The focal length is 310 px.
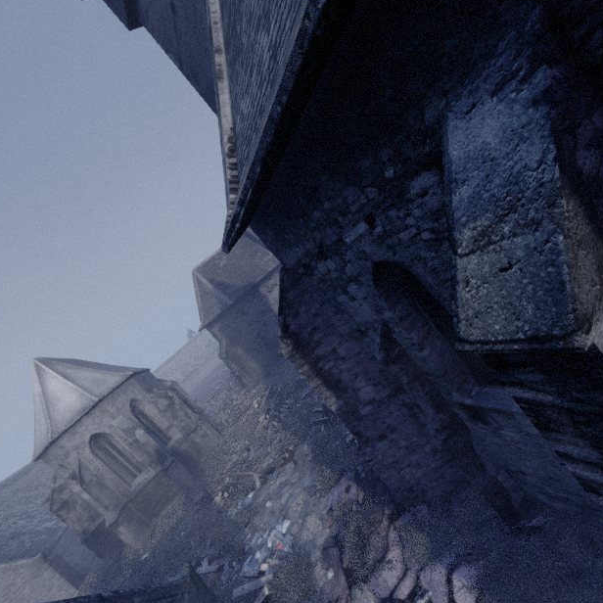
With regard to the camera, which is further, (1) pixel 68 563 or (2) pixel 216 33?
(1) pixel 68 563

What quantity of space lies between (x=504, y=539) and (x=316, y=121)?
6.97 metres

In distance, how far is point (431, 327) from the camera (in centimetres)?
466

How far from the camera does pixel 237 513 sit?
12012mm

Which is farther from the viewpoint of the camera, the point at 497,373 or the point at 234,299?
the point at 234,299

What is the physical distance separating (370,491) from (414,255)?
713cm

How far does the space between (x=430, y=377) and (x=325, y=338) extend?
1962 mm

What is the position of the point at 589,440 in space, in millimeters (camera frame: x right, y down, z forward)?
(1627, 789, 1761)

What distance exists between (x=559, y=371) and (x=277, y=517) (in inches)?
457

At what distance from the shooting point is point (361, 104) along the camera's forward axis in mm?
2726

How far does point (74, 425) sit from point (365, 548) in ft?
56.9

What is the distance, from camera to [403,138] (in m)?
2.66

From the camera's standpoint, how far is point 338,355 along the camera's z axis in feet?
20.0

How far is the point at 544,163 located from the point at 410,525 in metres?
7.39

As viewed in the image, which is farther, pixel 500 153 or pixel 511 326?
pixel 500 153

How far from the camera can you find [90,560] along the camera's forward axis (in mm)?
21311

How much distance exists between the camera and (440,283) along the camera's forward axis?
3464mm

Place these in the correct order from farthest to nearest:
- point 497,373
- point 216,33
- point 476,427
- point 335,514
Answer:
point 335,514 → point 216,33 → point 476,427 → point 497,373

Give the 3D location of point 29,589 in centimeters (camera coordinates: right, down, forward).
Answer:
(-1542, 1638, 1746)

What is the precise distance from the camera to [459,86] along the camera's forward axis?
6.95 ft

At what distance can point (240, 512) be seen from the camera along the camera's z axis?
39.5 feet

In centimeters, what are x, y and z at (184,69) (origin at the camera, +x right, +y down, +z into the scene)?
(-313, -620, 846)

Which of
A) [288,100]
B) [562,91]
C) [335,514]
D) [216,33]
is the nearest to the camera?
[562,91]
